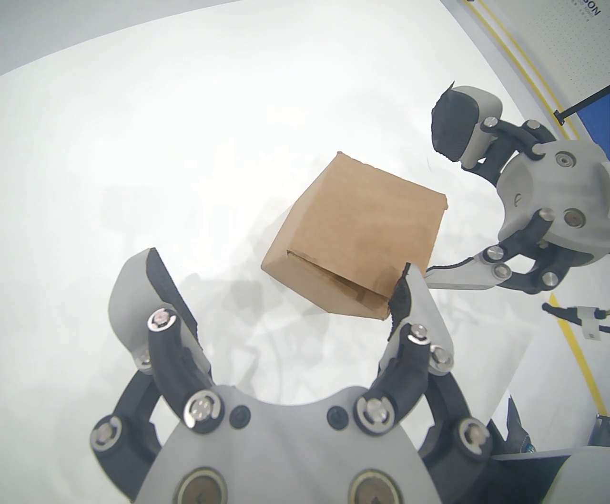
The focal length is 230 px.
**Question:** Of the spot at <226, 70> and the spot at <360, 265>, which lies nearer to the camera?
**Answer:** spot at <360, 265>

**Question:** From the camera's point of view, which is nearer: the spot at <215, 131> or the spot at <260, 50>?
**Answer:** spot at <215, 131>

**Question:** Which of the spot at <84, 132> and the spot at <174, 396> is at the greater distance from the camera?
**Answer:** spot at <84, 132>

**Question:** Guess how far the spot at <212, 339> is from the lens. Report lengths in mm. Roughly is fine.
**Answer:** 183

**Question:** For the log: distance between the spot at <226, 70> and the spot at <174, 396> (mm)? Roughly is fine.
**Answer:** 285

